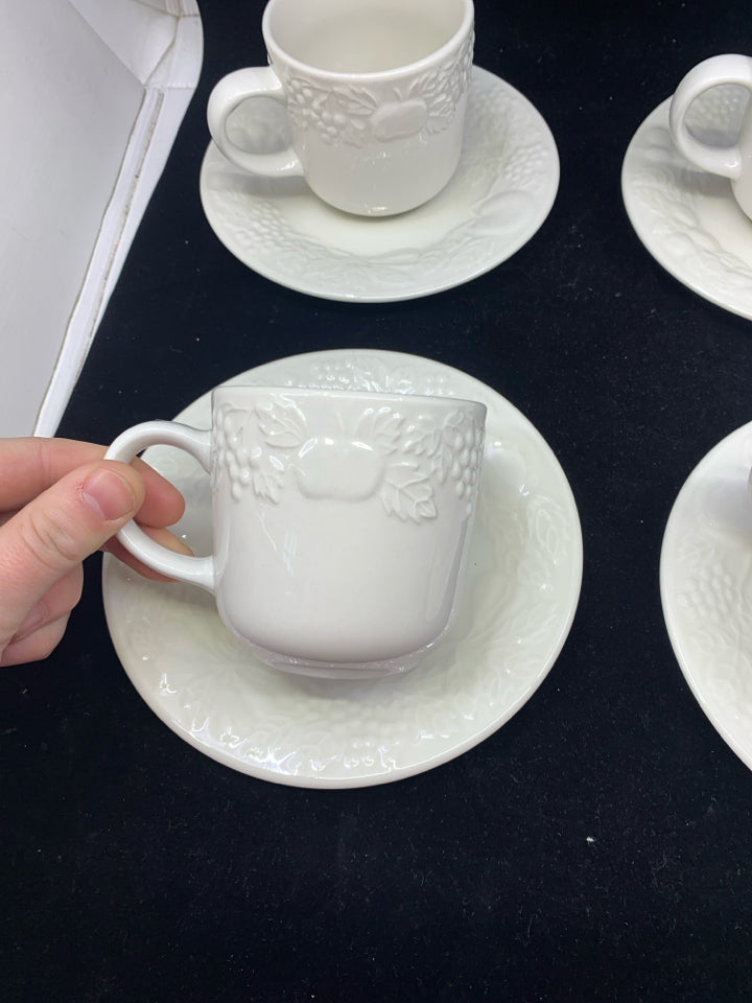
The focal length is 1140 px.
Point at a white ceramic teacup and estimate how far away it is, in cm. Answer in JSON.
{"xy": [330, 520], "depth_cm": 32.7}
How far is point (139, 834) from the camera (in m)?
0.387
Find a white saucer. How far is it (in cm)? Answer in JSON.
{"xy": [392, 705], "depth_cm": 36.8}
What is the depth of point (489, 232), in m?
0.440
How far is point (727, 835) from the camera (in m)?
0.372
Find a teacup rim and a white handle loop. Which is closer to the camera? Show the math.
Teacup rim: at (351, 395), depth ≈ 32.0 cm
White handle loop: at (133, 530), depth ≈ 36.0 cm
Comparison: 32.0 < 36.0
Answer: teacup rim
